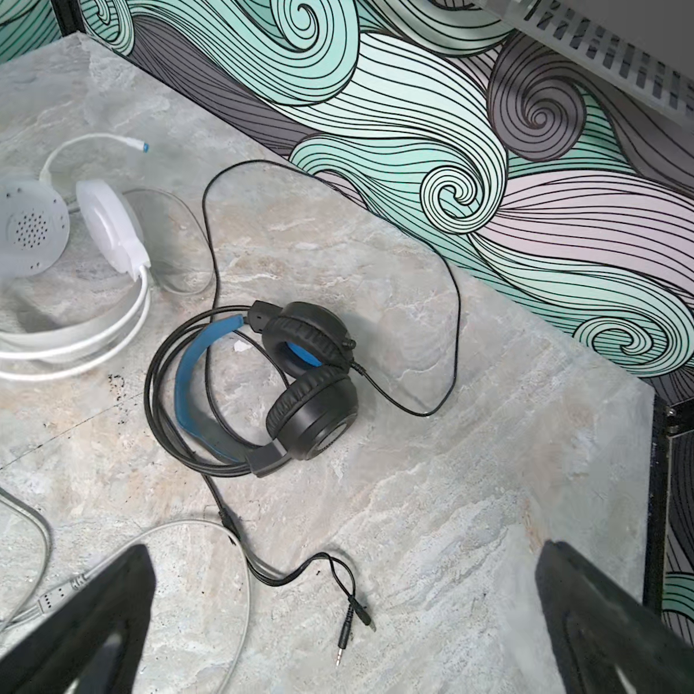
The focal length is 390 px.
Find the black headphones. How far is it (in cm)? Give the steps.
Position in the image: (309, 343)
Edge pixels: (262, 301), (269, 473)
Apparent size = √((269 - 262)² + (473 - 301)²) = 172 px
Actual size ≈ 18.2 cm
Depth = focal length × actual size / apparent size = 390 × 18.2 / 172 = 41.3 cm
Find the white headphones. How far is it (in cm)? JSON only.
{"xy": [24, 210], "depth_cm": 37.7}
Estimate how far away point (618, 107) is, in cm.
42.6
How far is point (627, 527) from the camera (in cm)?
49.9
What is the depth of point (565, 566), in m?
0.09
